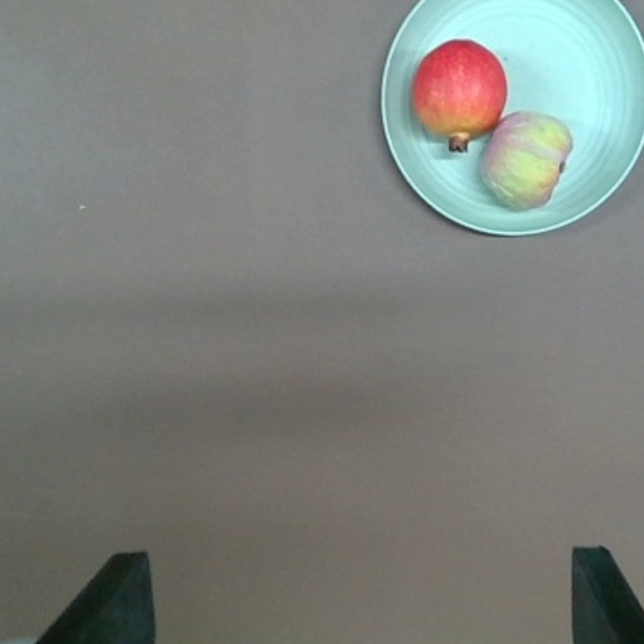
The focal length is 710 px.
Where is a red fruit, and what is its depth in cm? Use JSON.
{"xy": [460, 83], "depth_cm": 54.5}
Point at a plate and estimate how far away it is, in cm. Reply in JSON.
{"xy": [565, 41], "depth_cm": 60.0}
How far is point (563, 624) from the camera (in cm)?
69.1
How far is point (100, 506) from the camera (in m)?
0.685
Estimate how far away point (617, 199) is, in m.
0.624
